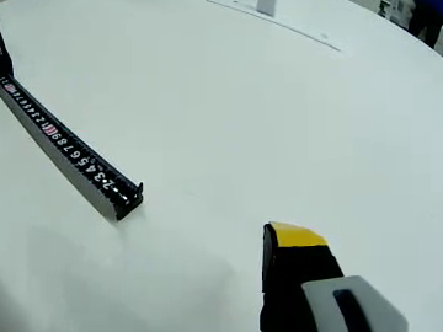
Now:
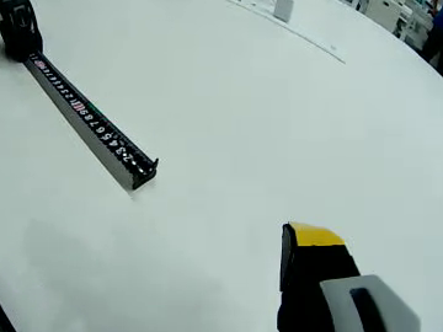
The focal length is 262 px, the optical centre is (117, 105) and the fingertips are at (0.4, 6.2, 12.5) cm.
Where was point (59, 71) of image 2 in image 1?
[30, 94]
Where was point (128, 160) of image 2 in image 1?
[109, 187]
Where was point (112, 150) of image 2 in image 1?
[90, 177]
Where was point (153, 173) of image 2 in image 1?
[138, 200]
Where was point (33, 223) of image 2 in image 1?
[13, 257]
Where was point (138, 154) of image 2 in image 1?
[119, 179]
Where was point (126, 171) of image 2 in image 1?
[106, 200]
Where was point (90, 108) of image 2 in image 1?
[63, 131]
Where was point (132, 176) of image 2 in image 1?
[114, 205]
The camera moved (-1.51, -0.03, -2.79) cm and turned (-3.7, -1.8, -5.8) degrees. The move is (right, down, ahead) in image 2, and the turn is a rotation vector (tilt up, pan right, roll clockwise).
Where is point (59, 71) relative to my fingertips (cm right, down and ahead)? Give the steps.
Match in image 1: (30, 94)
Lens distortion: too large to triangulate
Estimated depth ≈ 30.1 cm
Right of the camera = (x − centre x) × depth ÷ focal length = (59 − 117) × 30.1 ÷ 262 = -6.7 cm
Down from the camera = (y − centre y) × depth ÷ focal length = (71 − 105) × 30.1 ÷ 262 = -3.9 cm
Offset = (right, down, depth) − fingertips = (-6.7, -3.9, 30.1) − (0.4, 6.2, 12.5) = (-7.1, -10.1, 17.6) cm
Between the fingers? no
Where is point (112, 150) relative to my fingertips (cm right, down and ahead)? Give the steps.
Match in image 1: (90, 177)
Lens distortion: too large to triangulate
Estimated depth ≈ 21.5 cm
Right of the camera = (x − centre x) × depth ÷ focal length = (112 − 117) × 21.5 ÷ 262 = -0.4 cm
Down from the camera = (y − centre y) × depth ÷ focal length = (150 − 105) × 21.5 ÷ 262 = 3.7 cm
Offset = (right, down, depth) − fingertips = (-0.4, 3.7, 21.5) − (0.4, 6.2, 12.5) = (-0.8, -2.5, 9.0) cm
Between the fingers? no
